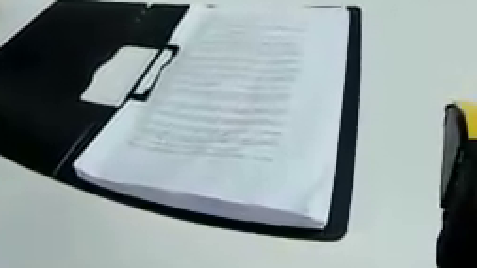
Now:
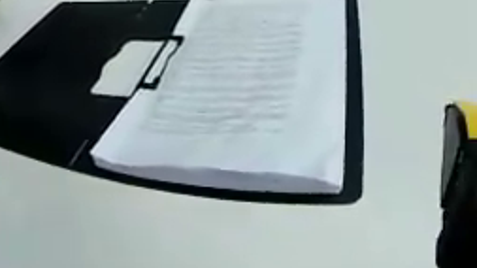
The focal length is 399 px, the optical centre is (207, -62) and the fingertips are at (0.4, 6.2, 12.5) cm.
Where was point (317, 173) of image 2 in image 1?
[302, 207]
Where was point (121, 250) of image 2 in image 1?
[100, 267]
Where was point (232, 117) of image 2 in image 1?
[221, 140]
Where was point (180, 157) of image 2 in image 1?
[165, 177]
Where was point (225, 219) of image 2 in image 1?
[208, 247]
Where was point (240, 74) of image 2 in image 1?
[233, 93]
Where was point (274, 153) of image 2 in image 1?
[261, 183]
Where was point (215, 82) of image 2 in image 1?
[207, 99]
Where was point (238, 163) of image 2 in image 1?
[224, 189]
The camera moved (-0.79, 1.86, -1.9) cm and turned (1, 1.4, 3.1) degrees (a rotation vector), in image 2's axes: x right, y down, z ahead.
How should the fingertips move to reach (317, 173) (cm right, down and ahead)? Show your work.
Same point in image 1: (302, 207)
Lens distortion: too large to triangulate
Depth by eye ~ 24.8 cm
Right of the camera ~ 8.1 cm
Down from the camera ~ 17.2 cm
From the fingertips = (right, down, depth) - fingertips = (8.1, 17.2, 24.8) - (0.4, 6.2, 12.5) = (7.7, 11.0, 12.3) cm
Is that point where the fingertips would close? no
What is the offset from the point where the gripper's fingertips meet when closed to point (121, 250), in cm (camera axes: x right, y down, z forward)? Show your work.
Same point in image 1: (100, 267)
Lens distortion: too large to triangulate
Depth by eye ~ 22.3 cm
Right of the camera ~ -6.3 cm
Down from the camera ~ 23.0 cm
From the fingertips = (right, down, depth) - fingertips = (-6.3, 23.0, 22.3) - (0.4, 6.2, 12.5) = (-6.7, 16.8, 9.8) cm
Is that point where the fingertips would close? no
